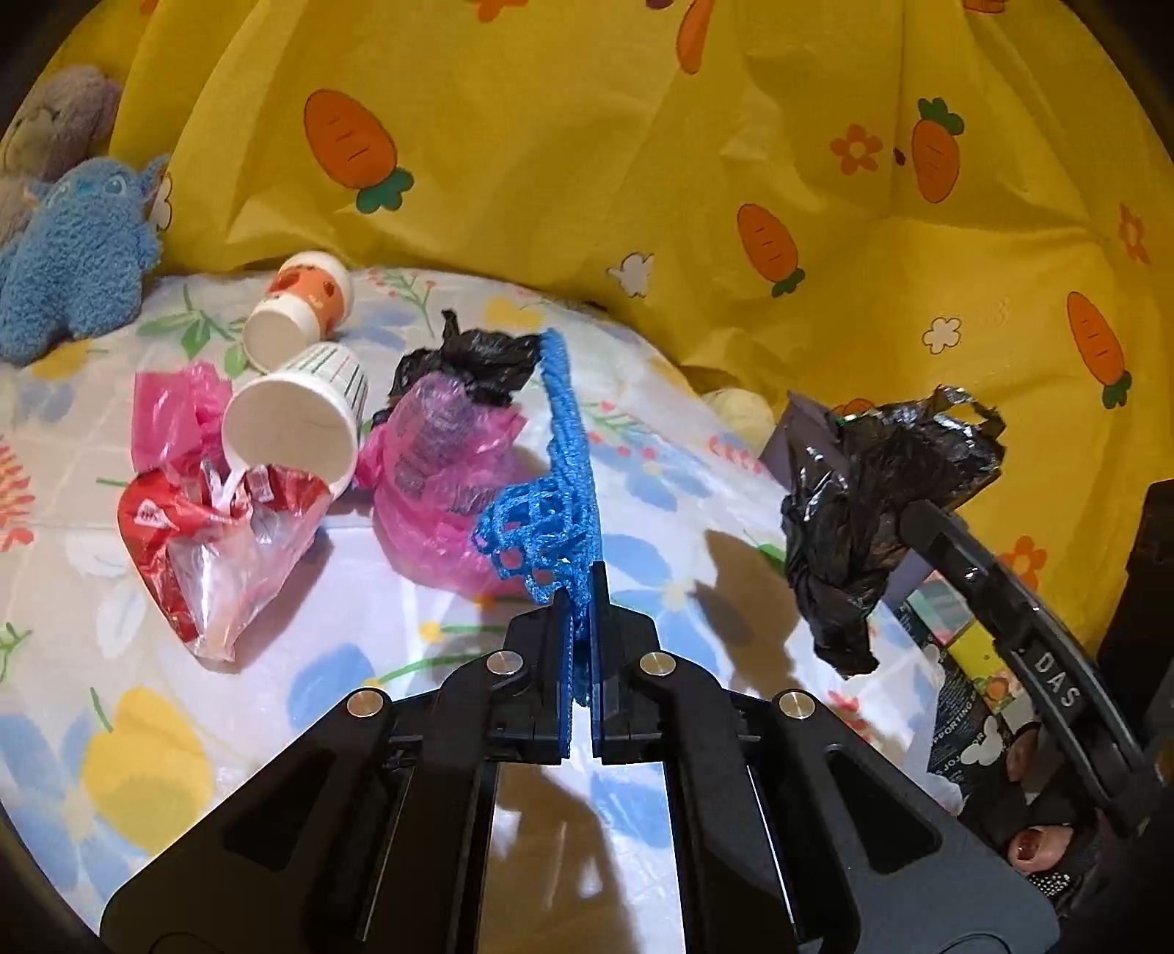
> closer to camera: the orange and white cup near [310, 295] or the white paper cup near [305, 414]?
the white paper cup
